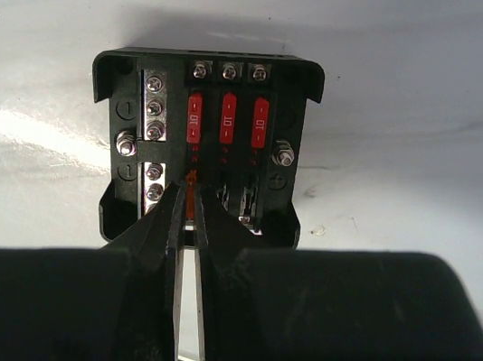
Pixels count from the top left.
| pixel of the orange fuse | column 192, row 181 |
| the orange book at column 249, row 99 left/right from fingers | Not visible |
